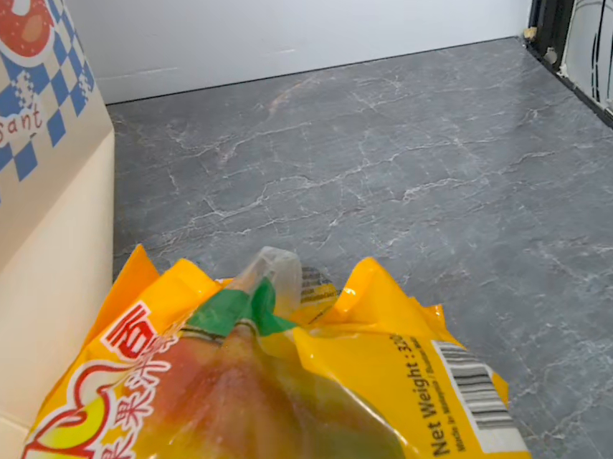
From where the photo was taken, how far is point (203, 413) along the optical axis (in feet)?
0.439

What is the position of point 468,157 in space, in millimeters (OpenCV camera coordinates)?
(110, -45, 311)

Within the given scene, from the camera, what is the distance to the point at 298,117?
14.85 inches

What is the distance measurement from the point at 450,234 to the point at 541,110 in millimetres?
145

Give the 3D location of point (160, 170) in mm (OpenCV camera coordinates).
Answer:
(-100, -40, 355)

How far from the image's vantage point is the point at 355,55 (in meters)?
0.468

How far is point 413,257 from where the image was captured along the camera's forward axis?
0.849 ft

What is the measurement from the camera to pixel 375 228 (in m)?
0.279

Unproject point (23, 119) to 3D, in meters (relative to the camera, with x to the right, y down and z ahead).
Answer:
(-0.108, -0.040, 0.202)

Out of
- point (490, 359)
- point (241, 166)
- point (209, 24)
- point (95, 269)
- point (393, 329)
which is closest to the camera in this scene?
point (393, 329)

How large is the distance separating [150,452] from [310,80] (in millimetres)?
341

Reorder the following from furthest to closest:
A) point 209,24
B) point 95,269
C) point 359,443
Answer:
point 209,24, point 95,269, point 359,443

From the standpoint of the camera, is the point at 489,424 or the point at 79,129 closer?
the point at 489,424

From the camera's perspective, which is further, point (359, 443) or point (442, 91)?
point (442, 91)

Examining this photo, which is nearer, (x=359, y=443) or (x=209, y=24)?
(x=359, y=443)

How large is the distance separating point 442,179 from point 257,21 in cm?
24.6

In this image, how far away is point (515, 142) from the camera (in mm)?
315

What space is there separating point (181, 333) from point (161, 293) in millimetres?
29

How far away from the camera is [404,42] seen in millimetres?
464

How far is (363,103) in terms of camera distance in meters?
0.380

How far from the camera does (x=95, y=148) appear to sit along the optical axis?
262mm

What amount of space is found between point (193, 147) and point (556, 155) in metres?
0.257

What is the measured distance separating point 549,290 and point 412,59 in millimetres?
260
